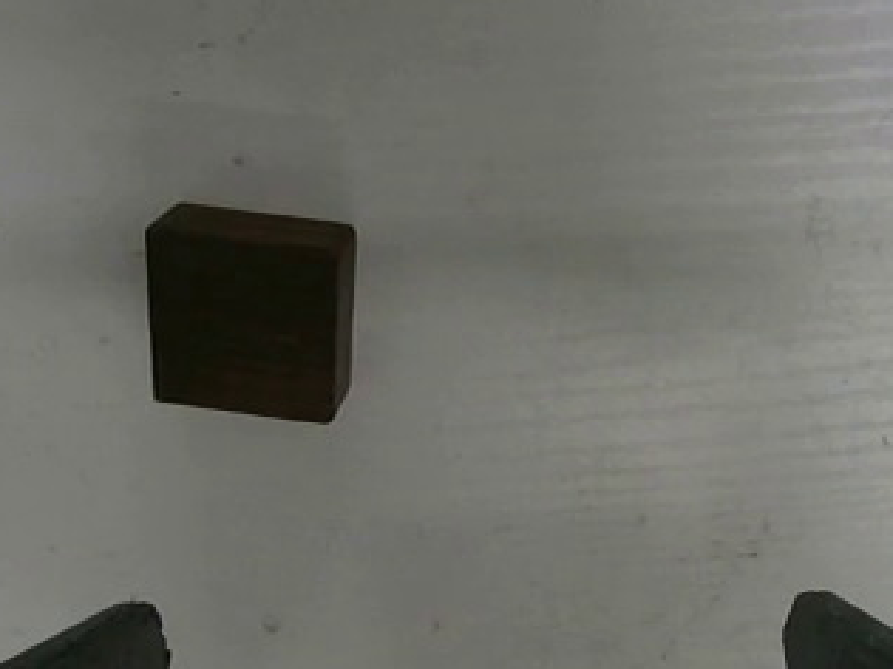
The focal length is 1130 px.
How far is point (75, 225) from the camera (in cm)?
18.2
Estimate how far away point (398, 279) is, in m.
0.182
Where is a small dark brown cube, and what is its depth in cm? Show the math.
Pixel: (253, 290)
Opposite edges: (150, 308), (349, 317)
Span in pixels = √((349 - 150)² + (317 - 308)²) = 199 px
Physical span ≈ 3.1 cm
Depth = focal length × physical span / span in pixels = 1130 × 3.1 / 199 = 17.6 cm
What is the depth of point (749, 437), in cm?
19.1
